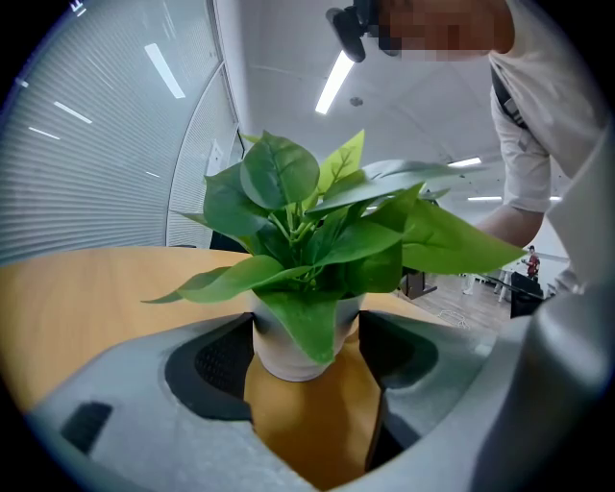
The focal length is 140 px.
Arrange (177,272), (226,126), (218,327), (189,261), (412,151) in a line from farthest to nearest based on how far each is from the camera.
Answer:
(412,151), (226,126), (189,261), (177,272), (218,327)

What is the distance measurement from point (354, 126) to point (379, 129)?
593 millimetres

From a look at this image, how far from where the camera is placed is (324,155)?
3.346m

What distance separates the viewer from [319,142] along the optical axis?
3.116 metres

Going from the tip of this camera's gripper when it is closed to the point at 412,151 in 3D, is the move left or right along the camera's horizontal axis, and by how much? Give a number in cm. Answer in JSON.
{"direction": "right", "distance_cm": 261.4}

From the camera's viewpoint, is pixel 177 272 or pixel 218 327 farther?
pixel 177 272

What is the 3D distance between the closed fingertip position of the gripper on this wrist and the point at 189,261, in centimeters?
43.4

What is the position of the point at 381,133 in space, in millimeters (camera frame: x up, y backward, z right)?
(2615, -2721, 1734)

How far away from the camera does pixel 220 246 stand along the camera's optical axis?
2.770 feet

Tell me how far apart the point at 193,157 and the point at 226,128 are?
933 millimetres

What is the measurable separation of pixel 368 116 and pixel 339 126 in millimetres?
685

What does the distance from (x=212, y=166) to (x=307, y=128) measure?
2484mm

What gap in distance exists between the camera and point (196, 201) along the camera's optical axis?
4.207 feet

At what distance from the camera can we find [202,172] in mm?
1263

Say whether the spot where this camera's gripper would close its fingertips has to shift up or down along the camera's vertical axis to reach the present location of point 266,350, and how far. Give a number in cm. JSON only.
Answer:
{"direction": "down", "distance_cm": 2.4}

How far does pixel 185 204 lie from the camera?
1091 mm

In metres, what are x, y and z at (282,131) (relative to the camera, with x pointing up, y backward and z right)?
(2.623, -2.859, -0.594)

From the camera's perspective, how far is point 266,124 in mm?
2702

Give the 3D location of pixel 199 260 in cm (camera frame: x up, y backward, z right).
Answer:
(-5.4, -38.6, -33.4)

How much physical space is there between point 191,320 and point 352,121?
12.992 ft

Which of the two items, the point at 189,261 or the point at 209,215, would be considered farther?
the point at 189,261

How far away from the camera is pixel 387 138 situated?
280.2 cm

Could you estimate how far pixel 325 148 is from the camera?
3228 mm

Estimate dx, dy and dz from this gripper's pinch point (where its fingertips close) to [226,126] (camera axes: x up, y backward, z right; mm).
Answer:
(1642, -1380, -1106)

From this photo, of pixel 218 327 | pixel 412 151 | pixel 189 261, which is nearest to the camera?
pixel 218 327

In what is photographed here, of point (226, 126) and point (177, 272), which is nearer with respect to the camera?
point (177, 272)

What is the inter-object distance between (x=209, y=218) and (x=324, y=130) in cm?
385.7
